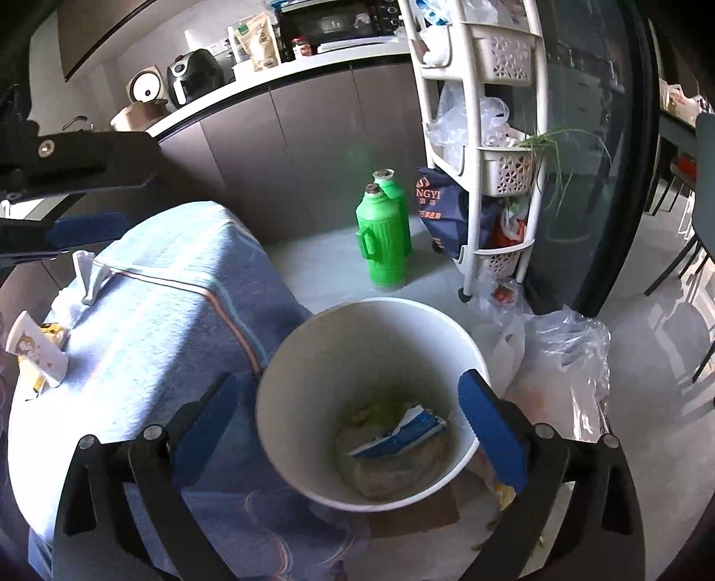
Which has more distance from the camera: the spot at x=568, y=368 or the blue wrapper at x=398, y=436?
The spot at x=568, y=368.
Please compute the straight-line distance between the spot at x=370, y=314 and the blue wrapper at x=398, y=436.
Approx. 15.3 cm.
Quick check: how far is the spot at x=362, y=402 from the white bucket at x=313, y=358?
Approx. 12.0 cm.
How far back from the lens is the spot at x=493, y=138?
Approx. 53.9 cm.
